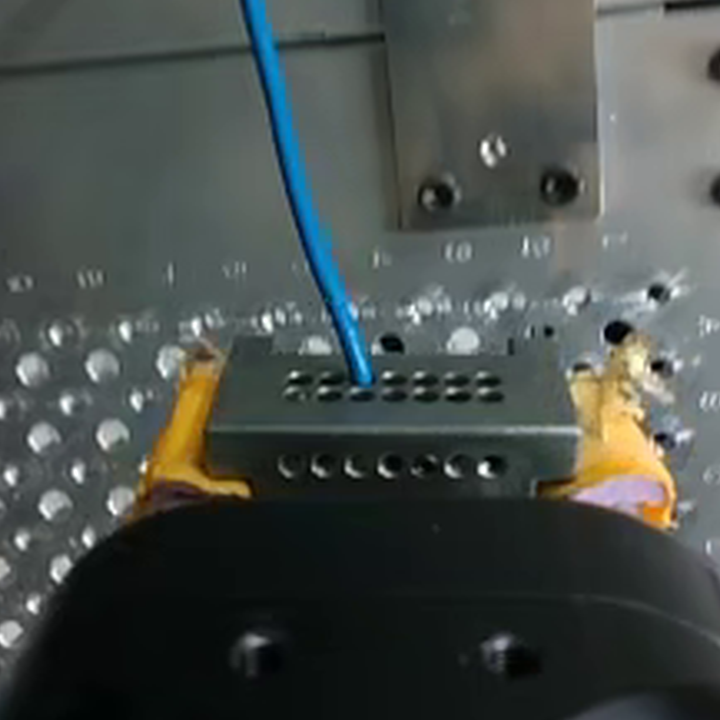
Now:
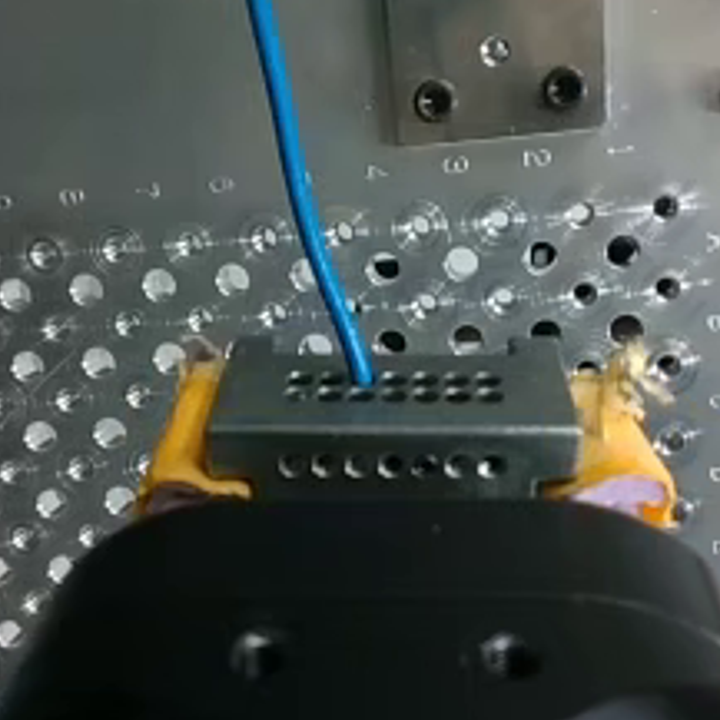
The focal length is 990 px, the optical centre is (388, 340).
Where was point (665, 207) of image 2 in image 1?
[657, 292]
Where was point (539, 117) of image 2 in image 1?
[537, 209]
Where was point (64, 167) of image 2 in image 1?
[83, 251]
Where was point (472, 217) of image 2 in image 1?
[474, 300]
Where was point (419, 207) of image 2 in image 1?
[423, 288]
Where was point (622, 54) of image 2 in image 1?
[616, 151]
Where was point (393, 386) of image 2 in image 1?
on the gripper
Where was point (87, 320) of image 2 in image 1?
[102, 395]
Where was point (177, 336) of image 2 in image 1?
hidden
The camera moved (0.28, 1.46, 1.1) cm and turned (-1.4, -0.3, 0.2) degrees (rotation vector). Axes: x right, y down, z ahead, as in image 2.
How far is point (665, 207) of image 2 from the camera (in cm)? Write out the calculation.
Match in image 1: (657, 292)
Lens distortion: small
With the camera's turn undone = (657, 292) rotated by (1.4, 0.3, -0.2) degrees = (663, 267)
Shift in y = 267 - 207 = 60 px
Pixels from centre = 267 - 340 = -73 px
Depth = (focal length * move down - pixels from centre * move ahead) / shift = (990 * 1.46 - (-73) * 1.1) / 60 = (1445.4 - (-80.3)) / 60 = 1525.7 / 60 = 25.4 cm
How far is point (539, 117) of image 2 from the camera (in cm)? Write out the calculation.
Match in image 1: (537, 209)
Lens distortion: small
With the camera's turn undone = (537, 209) rotated by (1.4, 0.3, -0.2) degrees = (542, 184)
Shift in y = 184 - 117 = 67 px
Pixels from centre = 184 - 340 = -156 px
Depth = (focal length * move down - pixels from centre * move ahead) / shift = (990 * 1.46 - (-156) * 1.1) / 67 = (1445.4 - (-171.6)) / 67 = 1617 / 67 = 24.1 cm
